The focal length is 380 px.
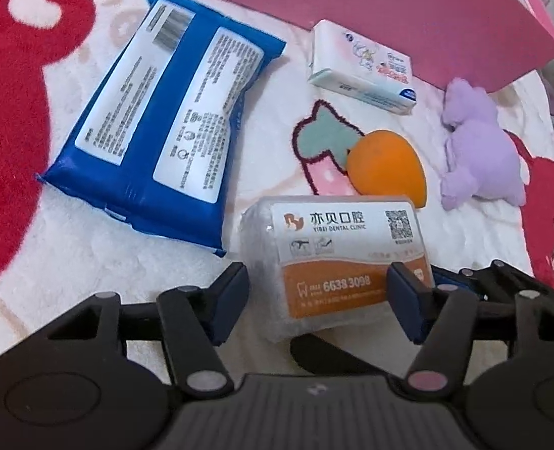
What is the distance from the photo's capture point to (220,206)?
0.164m

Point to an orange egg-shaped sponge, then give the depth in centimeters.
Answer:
(387, 165), 20.0 centimeters

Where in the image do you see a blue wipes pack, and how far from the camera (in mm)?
(165, 115), 157 mm

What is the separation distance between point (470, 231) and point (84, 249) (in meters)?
0.250

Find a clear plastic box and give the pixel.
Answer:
(337, 261)

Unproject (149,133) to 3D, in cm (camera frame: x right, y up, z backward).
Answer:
(-5.6, 3.8, -15.3)

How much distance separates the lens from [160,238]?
0.510ft

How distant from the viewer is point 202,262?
6.34 inches

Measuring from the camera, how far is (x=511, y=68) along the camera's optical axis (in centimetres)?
24.9

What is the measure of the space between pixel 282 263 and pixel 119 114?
0.305 feet

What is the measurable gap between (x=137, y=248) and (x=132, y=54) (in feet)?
0.286

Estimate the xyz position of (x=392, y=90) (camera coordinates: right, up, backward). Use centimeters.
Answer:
(7.5, 8.8, -22.9)

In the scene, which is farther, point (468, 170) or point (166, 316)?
point (468, 170)

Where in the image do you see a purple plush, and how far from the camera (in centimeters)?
[478,155], 24.6 centimeters

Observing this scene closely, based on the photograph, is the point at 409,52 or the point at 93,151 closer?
the point at 93,151

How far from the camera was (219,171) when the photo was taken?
165 millimetres

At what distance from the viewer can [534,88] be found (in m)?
0.380

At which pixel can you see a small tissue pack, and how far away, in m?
(362, 67), 0.222 m

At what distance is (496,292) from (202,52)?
0.205 metres

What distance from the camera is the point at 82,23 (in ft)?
0.527

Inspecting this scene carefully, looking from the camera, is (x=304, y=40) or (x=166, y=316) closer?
(x=166, y=316)

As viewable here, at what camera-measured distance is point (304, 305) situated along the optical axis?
0.452ft
